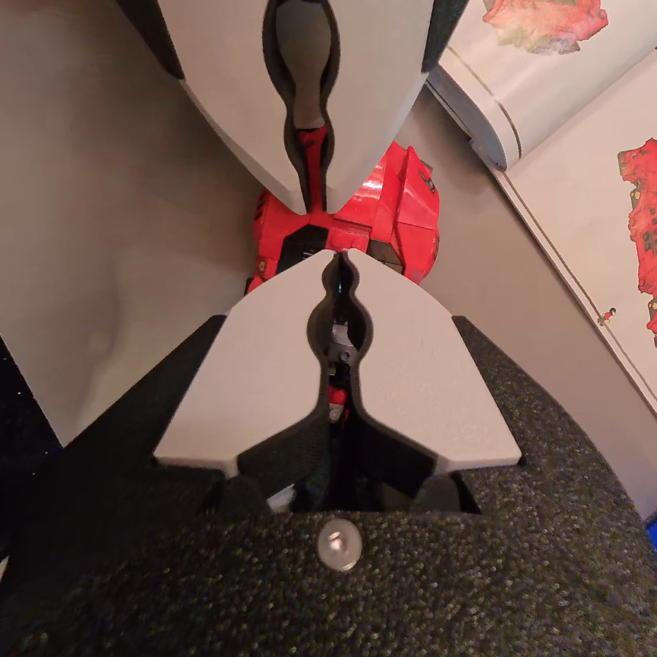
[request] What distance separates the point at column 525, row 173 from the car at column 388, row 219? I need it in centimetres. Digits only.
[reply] 7.7
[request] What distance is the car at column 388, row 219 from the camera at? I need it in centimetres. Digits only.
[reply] 14.2
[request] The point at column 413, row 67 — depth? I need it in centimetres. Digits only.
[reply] 8.6
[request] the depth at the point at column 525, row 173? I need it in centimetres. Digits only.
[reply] 16.4
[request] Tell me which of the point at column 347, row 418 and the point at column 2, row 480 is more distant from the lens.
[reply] point at column 2, row 480
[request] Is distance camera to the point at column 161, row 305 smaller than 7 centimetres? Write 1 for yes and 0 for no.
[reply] 0
